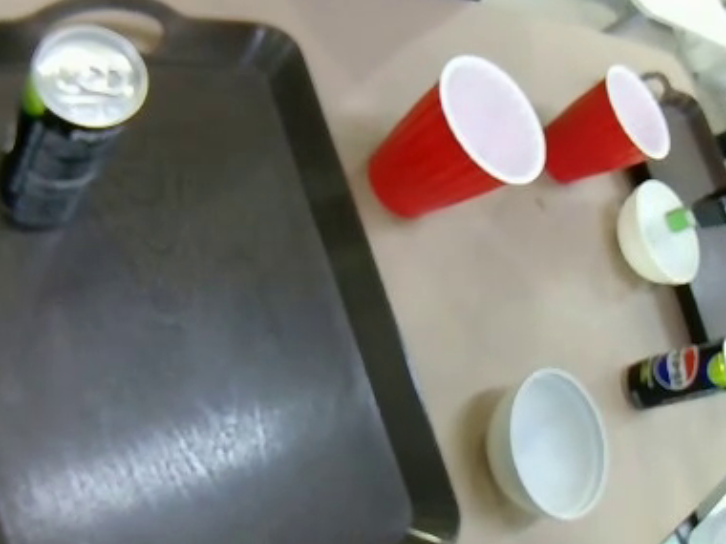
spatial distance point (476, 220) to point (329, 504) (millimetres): 281
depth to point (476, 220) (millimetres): 587
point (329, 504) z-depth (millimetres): 417
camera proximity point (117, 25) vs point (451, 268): point (117, 25)
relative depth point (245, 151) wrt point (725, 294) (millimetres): -366
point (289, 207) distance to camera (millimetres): 467
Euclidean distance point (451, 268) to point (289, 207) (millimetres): 154
